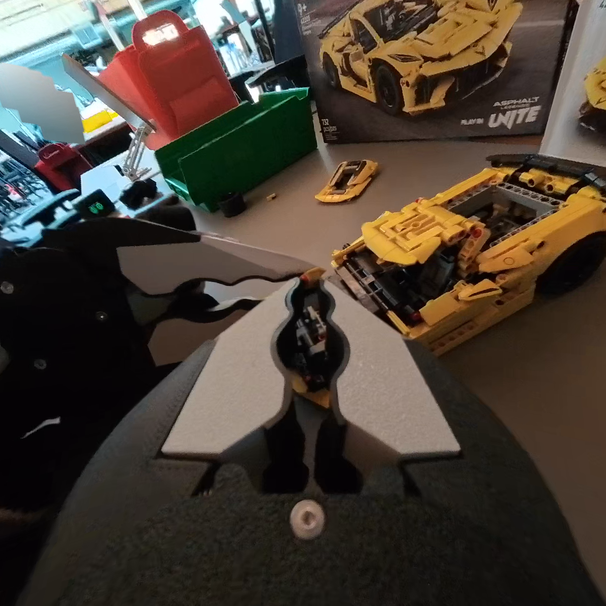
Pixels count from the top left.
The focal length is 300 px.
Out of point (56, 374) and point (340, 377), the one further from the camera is point (56, 374).
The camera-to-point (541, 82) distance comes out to 343 mm.
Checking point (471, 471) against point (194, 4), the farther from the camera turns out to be point (194, 4).
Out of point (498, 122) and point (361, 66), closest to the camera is point (498, 122).
